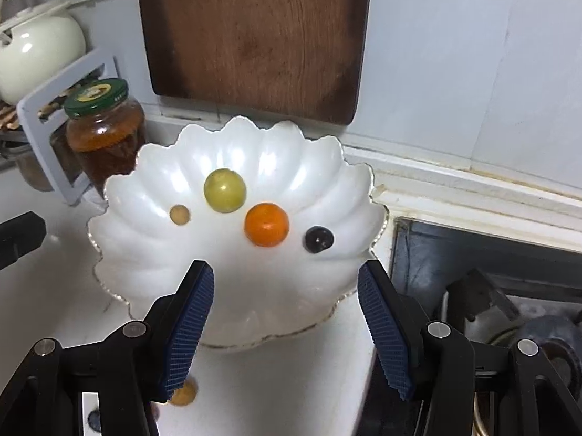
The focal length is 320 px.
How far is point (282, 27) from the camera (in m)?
0.30
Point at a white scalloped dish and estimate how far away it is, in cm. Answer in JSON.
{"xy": [155, 254], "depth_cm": 31.4}
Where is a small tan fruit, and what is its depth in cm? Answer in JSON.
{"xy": [179, 214], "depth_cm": 35.7}
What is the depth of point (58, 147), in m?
0.33
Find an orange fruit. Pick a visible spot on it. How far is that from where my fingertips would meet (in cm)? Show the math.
Where the fingertips would meet: pixel (287, 268), depth ≈ 12.9 cm
Orange fruit: pixel (266, 224), depth ≈ 31.2 cm
Forward = object depth - fingertip depth = 31.2 - 12.9 = 18.3 cm
Right of the fingertips ≈ -1.9 cm
Down from the fingertips ≈ 0.7 cm
Straight-line distance = sqrt(forward^2 + right^2 + down^2) = sqrt(18.3^2 + (-1.9)^2 + 0.7^2) = 18.4 cm
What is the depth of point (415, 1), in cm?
26.4
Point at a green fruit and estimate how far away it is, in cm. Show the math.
Position in the image: (224, 190)
Opposite edges: (225, 168), (225, 213)
Apparent span = 213 - 168 = 45 px
Actual span ≈ 5.0 cm
Depth = focal length * actual span / apparent span = 320 * 5.0 / 45 = 35.6 cm
